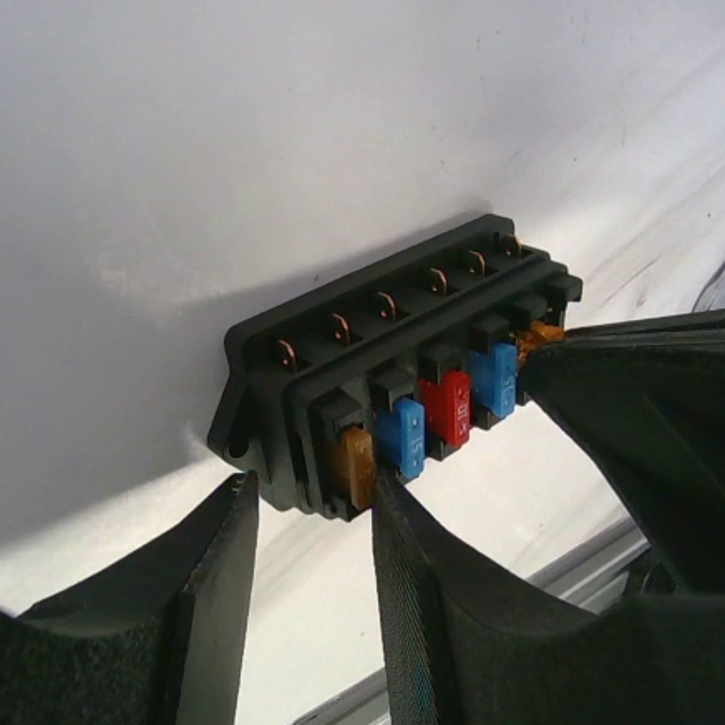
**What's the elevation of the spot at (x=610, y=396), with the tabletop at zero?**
6.2 cm

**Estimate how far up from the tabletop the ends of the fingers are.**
2.2 cm

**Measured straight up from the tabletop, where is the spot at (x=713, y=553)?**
9.3 cm

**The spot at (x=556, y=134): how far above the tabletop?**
0.0 cm

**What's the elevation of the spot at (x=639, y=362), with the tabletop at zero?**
6.7 cm

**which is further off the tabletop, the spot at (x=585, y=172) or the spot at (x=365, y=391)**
the spot at (x=365, y=391)

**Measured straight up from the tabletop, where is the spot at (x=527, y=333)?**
3.3 cm

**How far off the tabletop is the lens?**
12.6 cm

